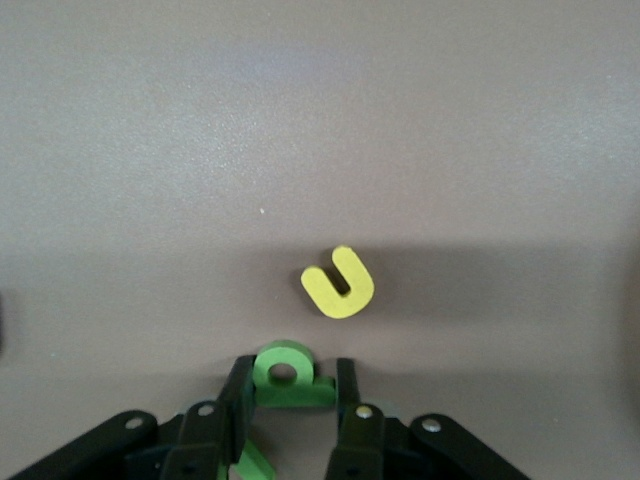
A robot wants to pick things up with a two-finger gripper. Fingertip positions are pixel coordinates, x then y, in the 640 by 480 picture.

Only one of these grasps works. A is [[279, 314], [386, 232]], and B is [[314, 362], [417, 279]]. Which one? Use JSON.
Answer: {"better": "A", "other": "slips"}

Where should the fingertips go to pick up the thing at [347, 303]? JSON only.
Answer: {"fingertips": [[292, 316], [387, 248]]}

